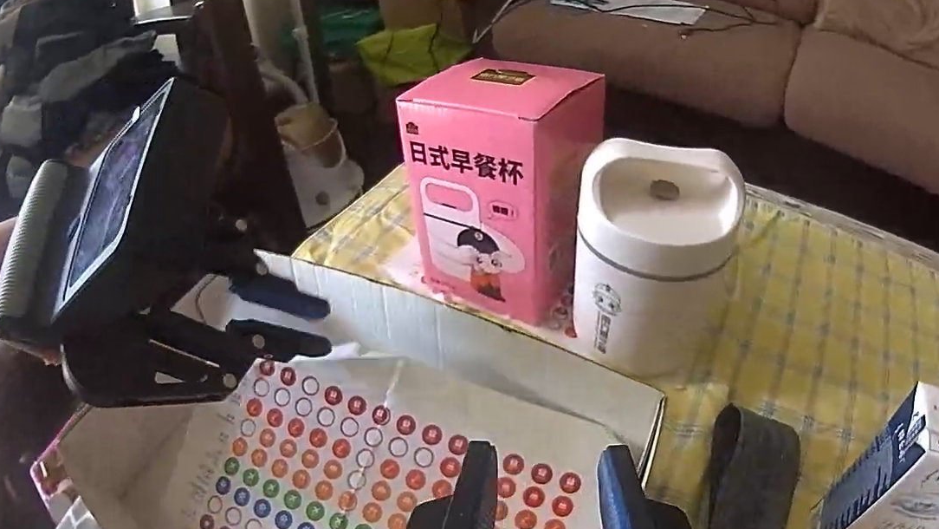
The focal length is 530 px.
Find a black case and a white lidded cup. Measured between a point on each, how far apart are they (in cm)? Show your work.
Black case: at (750, 472), depth ≈ 27.0 cm
White lidded cup: at (655, 255), depth ≈ 26.6 cm
Gap in the image plane ≈ 13.0 cm
Depth gap = 27.0 − 26.6 = 0.4 cm
Total distance = √(gap in the image plane² + depth gap²) = √(13.0² + 0.4²) = 13.0 cm
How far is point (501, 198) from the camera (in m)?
0.31
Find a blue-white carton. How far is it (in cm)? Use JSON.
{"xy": [915, 472], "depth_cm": 17.3}
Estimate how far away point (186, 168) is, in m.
0.15
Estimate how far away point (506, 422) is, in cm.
30.6
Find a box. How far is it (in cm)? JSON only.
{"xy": [629, 411], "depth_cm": 25.9}
